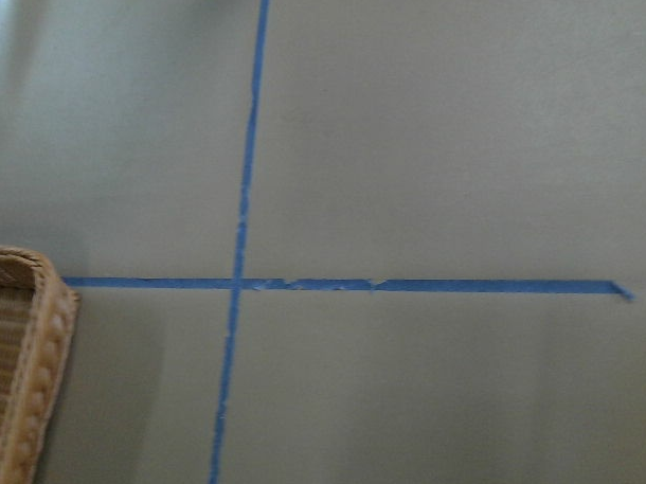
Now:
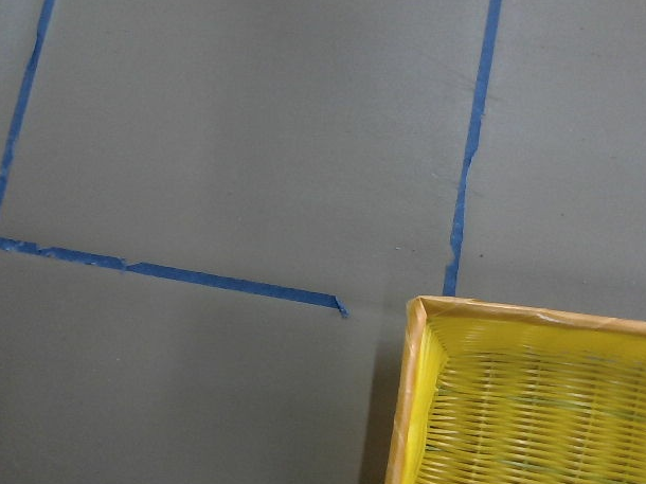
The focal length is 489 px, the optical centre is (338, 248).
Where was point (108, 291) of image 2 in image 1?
[361, 313]
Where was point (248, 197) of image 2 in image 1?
[486, 196]
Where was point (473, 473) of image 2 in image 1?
out of view
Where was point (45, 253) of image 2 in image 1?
[292, 286]
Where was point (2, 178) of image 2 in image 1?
[242, 224]
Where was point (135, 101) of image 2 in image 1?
[351, 130]
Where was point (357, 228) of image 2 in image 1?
[618, 204]
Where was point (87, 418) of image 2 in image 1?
[364, 446]
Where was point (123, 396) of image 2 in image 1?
[397, 418]
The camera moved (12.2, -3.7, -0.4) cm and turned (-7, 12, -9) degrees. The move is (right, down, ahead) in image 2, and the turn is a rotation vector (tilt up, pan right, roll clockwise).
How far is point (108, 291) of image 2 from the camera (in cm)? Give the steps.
Match in image 1: (361, 313)
Lens distortion: small
With the camera's turn undone = (361, 313) rotated by (7, -12, 9) degrees = (253, 248)
Disparity in x = 253 - 108 = 145 px
Pixels from centre = 253 - 338 = -85 px
Depth = (focal length * move right - pixels from centre * move ahead) / disparity = (489 * 12.2 - (-85) * (-0.4)) / 145 = (5965.8 - 34) / 145 = 5931.8 / 145 = 40.9 cm
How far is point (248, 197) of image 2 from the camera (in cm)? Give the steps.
Match in image 1: (486, 196)
Lens distortion: small
With the camera's turn undone = (486, 196) rotated by (7, -12, 9) degrees = (392, 154)
Disparity in x = 392 - 248 = 144 px
Pixels from centre = 392 - 338 = 54 px
Depth = (focal length * move right - pixels from centre * move ahead) / disparity = (489 * 12.2 - 54 * (-0.4)) / 144 = (5965.8 - (-21.6)) / 144 = 5987.4 / 144 = 41.6 cm
